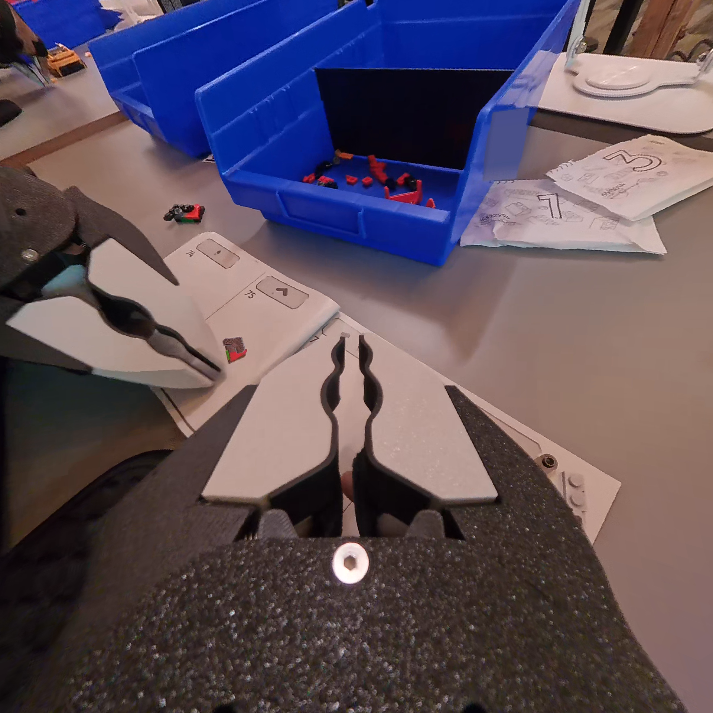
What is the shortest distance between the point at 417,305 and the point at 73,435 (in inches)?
9.78

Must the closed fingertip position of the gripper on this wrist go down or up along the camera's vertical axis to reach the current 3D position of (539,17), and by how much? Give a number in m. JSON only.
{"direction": "up", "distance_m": 0.307}

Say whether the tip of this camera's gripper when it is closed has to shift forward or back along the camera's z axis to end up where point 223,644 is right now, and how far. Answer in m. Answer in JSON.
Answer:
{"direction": "back", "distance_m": 0.102}

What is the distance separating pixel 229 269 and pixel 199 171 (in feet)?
0.712

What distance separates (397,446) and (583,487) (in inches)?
4.87

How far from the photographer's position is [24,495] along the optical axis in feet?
0.589

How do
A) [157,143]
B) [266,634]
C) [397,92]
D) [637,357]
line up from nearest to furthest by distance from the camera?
[266,634]
[637,357]
[397,92]
[157,143]

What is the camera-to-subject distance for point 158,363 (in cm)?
16.4

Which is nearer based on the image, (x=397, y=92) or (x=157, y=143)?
(x=397, y=92)

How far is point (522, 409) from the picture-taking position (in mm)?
167

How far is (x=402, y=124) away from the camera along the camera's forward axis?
0.286 metres

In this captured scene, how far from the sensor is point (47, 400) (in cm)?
21.6

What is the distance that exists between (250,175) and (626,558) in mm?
331

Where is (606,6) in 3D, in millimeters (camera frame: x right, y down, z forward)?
(1956, -2744, 2343)

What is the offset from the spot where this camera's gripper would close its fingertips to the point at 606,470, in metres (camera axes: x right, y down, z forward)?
(0.123, 0.065, 0.001)

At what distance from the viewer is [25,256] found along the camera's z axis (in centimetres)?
14.5

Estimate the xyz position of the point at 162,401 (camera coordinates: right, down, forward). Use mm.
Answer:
(-128, 30, 198)

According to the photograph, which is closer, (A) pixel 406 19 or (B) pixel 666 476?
(B) pixel 666 476

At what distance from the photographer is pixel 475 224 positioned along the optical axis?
0.249 metres

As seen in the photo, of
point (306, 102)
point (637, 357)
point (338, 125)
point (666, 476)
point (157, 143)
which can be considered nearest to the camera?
point (666, 476)

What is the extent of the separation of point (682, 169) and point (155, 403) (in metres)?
0.439

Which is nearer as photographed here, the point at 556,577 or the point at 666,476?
the point at 556,577

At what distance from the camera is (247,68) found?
239 mm

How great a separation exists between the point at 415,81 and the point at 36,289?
309mm

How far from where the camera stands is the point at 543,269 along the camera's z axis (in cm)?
21.9

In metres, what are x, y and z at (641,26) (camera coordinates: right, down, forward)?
(1.546, -1.789, 1.622)

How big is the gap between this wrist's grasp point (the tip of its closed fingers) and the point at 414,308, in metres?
0.087
